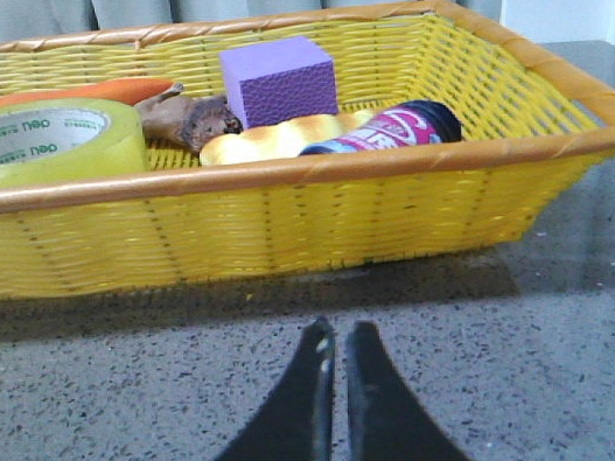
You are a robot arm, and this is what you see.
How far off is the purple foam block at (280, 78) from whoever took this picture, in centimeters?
33.3 cm.
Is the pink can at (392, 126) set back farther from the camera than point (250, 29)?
No.
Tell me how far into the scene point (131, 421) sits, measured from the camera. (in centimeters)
20.0 cm.
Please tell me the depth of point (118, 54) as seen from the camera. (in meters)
0.438 m.
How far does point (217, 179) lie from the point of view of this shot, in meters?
0.196 m.
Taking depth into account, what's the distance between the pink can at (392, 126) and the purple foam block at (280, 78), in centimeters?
9.7 cm.
